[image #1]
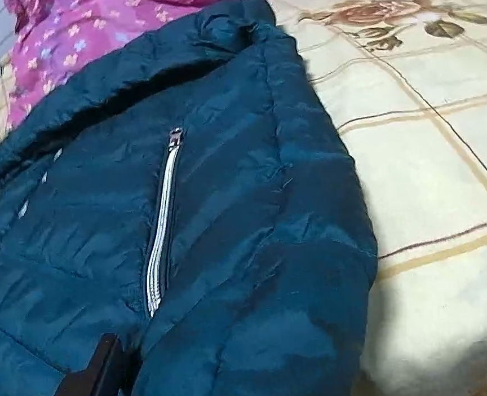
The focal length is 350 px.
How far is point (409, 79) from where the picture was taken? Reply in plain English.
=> In camera coordinates, point (409, 79) has a depth of 231 mm.
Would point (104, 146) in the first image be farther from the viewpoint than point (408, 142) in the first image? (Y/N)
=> Y.
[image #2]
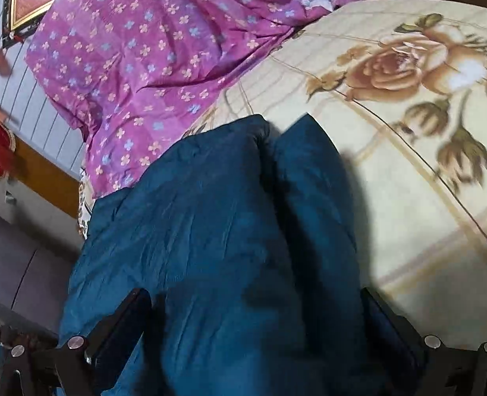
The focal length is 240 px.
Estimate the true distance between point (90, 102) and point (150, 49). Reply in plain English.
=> distance from point (90, 102) to point (150, 49) is roughly 369 mm
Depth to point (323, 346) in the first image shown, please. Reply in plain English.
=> The range from the camera to point (323, 346) in the first image shown is 75 mm.
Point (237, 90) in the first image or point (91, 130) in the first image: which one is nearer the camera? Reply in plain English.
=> The nearer to the camera, of point (237, 90) in the first image and point (91, 130) in the first image, is point (237, 90) in the first image.
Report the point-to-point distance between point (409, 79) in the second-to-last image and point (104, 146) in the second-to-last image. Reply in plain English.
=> The vector from point (409, 79) in the second-to-last image to point (104, 146) in the second-to-last image has a length of 261 mm.
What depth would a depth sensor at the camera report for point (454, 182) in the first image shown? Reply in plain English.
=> From where the picture was taken, point (454, 182) in the first image shown is about 147 mm away.
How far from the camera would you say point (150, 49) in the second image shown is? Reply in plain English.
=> Seen from the camera, point (150, 49) in the second image shown lies at a depth of 791 mm.
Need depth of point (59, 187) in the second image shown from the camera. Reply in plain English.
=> Point (59, 187) in the second image shown appears at a camera distance of 1254 mm.
